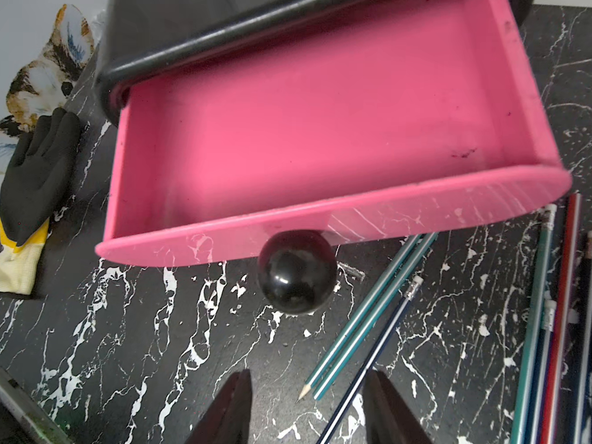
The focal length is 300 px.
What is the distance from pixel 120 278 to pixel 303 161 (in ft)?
0.965

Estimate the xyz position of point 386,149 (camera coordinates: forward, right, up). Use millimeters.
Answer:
(130, 40, 30)

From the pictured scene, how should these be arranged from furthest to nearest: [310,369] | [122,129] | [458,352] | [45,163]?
[45,163]
[310,369]
[458,352]
[122,129]

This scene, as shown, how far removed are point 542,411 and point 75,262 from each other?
46.9 cm

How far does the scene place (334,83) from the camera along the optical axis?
14.4 cm

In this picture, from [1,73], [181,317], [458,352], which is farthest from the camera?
[1,73]

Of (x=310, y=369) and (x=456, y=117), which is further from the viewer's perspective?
(x=310, y=369)

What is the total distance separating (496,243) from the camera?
0.223 m

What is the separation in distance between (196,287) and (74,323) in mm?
162

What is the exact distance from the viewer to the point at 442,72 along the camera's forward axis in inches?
4.98

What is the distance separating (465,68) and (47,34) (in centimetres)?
61.6

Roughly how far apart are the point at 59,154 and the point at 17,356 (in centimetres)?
23.2

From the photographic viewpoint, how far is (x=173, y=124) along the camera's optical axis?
17.0 centimetres

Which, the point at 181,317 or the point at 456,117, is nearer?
the point at 456,117

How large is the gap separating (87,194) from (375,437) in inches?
17.08

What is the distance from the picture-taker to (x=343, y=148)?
137mm

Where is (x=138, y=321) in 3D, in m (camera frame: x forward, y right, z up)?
(0.319, -0.164, -0.097)

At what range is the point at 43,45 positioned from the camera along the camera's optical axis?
477mm

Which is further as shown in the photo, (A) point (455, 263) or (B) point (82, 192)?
(B) point (82, 192)

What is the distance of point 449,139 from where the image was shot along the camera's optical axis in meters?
0.121

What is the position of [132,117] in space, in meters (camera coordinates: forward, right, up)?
(0.153, -0.082, 0.049)

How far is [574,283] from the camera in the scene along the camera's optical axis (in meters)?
0.202

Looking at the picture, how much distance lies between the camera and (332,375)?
23.6 centimetres
